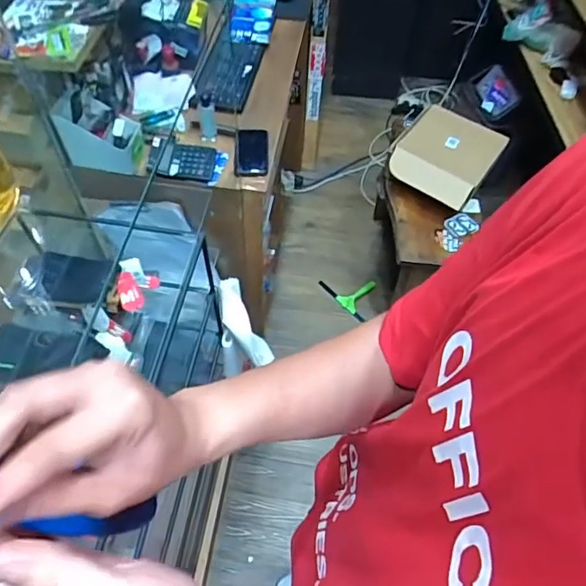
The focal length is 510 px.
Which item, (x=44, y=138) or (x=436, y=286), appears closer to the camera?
(x=436, y=286)

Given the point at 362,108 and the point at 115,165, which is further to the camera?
the point at 362,108

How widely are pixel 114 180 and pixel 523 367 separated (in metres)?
1.045

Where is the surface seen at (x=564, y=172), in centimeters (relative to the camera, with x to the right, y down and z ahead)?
(15.1, -6.7, 28.4)

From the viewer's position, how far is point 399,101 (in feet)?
7.919

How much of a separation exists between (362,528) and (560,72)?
1.609 m

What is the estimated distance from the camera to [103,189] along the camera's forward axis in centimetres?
114.4

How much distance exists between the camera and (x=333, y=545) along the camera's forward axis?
0.432m

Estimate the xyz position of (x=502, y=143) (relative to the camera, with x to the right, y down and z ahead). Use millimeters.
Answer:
(585, -418, 1424)

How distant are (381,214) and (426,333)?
5.571 ft

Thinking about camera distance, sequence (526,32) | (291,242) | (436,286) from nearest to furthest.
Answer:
(436,286) < (526,32) < (291,242)

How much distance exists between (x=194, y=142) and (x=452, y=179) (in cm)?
68.5

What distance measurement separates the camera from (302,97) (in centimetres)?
186.8

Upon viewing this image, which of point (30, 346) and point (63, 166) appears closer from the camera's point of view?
point (30, 346)

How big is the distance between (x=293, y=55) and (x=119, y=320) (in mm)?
985

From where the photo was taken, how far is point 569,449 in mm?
210

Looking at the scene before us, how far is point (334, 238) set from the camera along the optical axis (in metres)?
1.987

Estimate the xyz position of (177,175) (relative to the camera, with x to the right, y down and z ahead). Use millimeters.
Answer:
(-249, -253, 1096)

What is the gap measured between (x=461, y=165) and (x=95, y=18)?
957mm

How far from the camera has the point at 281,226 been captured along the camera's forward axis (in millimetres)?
1964

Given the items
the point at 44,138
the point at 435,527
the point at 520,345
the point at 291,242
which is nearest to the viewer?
the point at 520,345

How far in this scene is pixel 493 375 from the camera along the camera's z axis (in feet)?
0.874

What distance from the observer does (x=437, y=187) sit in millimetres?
1397
